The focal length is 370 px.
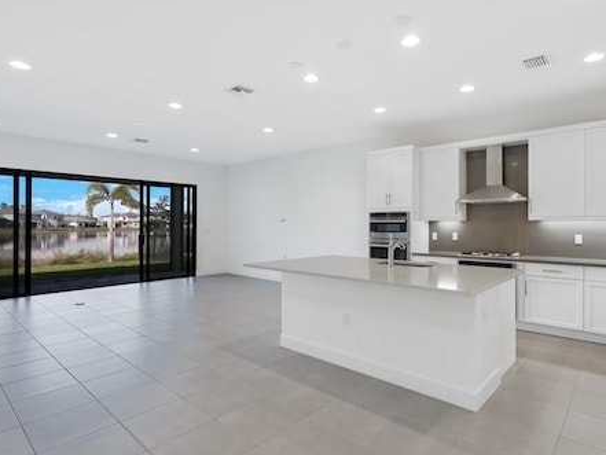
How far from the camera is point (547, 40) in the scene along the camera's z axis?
9.55 feet

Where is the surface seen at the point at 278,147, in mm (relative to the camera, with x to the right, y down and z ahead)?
(-477, -1609, 7406)

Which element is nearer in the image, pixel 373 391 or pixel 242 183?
pixel 373 391

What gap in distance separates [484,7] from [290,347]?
134 inches

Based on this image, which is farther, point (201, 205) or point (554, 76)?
point (201, 205)

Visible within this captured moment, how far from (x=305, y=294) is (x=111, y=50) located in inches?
112

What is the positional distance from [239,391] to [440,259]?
337 cm

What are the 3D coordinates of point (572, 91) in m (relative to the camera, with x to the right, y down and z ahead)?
(3.07, -1.55, 4.01)

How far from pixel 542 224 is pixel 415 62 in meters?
2.91

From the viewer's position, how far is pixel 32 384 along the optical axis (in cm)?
318

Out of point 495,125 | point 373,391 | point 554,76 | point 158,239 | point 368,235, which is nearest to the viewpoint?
point 373,391

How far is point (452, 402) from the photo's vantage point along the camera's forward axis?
270 centimetres

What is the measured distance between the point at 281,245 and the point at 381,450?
20.8 feet

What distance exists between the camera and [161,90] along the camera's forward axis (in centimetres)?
426

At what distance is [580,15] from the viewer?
2544mm

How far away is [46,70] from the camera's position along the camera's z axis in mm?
3744

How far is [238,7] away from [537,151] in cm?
390

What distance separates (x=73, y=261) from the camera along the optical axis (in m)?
10.1

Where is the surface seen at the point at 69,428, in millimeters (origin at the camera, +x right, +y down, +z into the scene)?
(-1511, 1302, 2493)

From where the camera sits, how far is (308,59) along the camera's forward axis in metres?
3.38

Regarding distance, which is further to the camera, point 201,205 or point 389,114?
point 201,205

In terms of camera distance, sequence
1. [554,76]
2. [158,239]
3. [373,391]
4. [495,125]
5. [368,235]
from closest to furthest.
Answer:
[373,391] → [554,76] → [495,125] → [368,235] → [158,239]

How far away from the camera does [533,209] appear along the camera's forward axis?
4.51 metres
